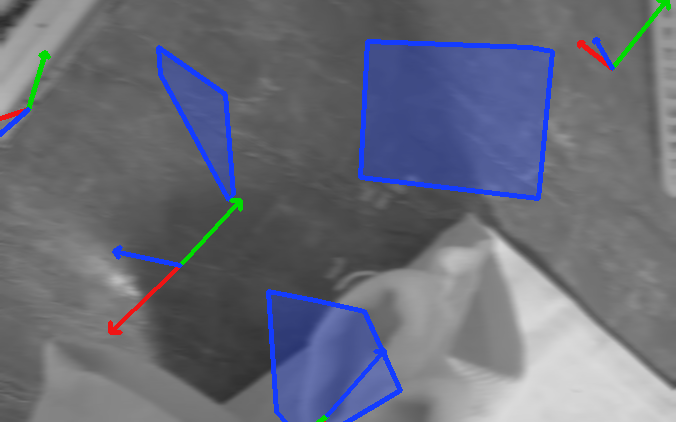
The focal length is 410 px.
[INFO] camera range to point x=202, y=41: 218 millimetres.
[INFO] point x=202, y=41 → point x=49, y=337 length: 175 millimetres.
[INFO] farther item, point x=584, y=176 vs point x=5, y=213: Point x=584, y=176.
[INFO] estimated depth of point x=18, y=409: 232 millimetres.
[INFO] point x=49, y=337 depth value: 229 millimetres.
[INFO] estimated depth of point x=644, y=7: 259 millimetres.
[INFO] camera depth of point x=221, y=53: 221 millimetres.
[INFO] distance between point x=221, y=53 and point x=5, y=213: 135 millimetres.
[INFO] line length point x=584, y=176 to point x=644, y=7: 98 millimetres.
